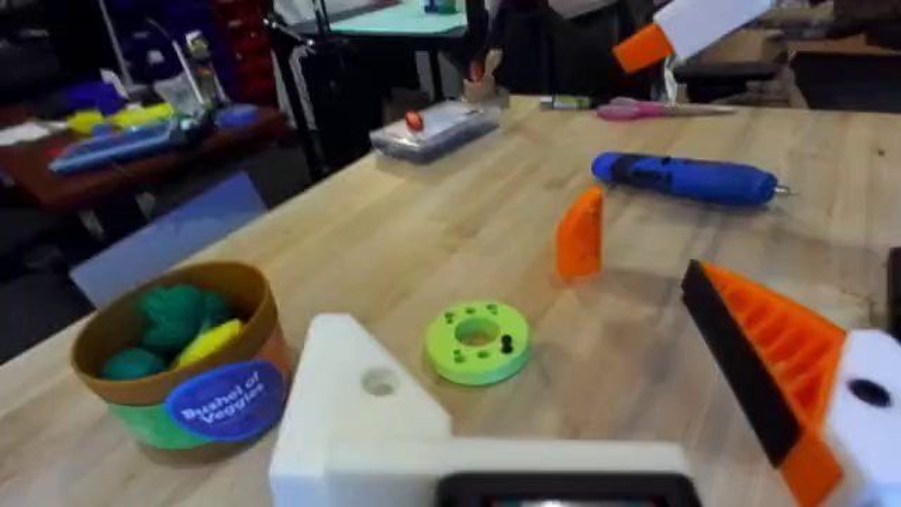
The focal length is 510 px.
Prompt: the blue screwdriver near <682, 178>, width
[cm]
Response: 4.4cm wide.

Prompt: Say the depth of the lime-green disc near <479, 342>. [cm]
Response: I'd say 43.9cm.

Prompt: Looking at the orange wedge near <580, 231>, how wide is it, in cm?
Response: Maybe 4.2cm.

Prompt: How long would the orange wedge near <580, 231> be if I held it up to a ruler, in cm?
Response: It comes to about 8.3cm.

Prompt: In this picture, how far from the camera is the orange wedge near <580, 231>, in cm?
Response: Around 48.0cm.

Prompt: How far away does the blue screwdriver near <682, 178> sit from the point where this was shot, in cm?
Response: Estimated at 58.5cm.

